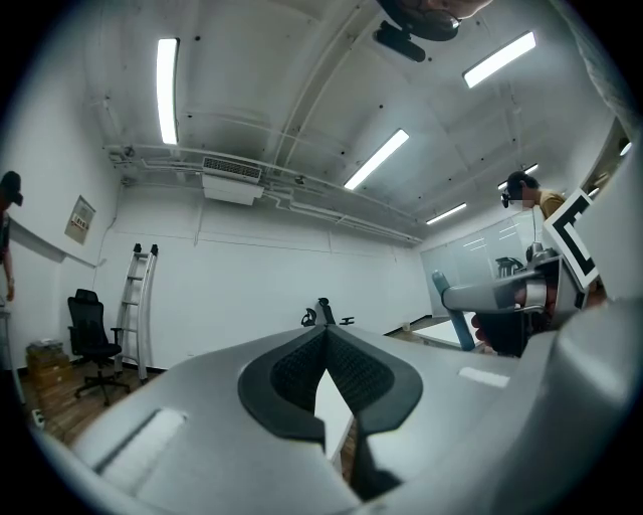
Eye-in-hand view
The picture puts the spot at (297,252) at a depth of 7.0 m.
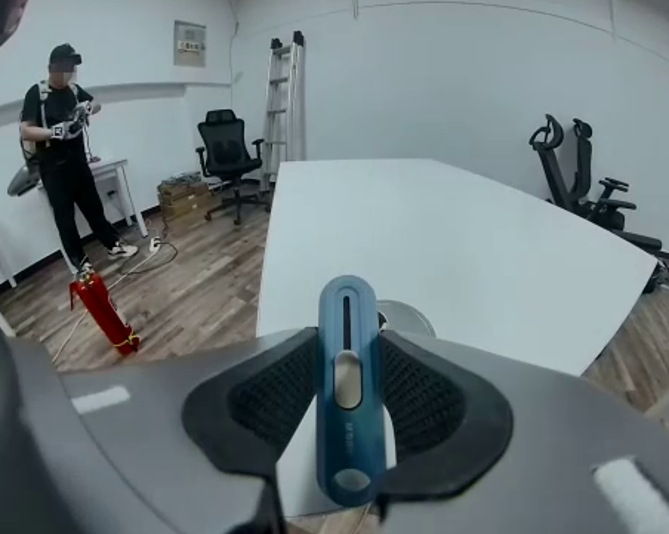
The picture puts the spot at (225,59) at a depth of 5.2 m.
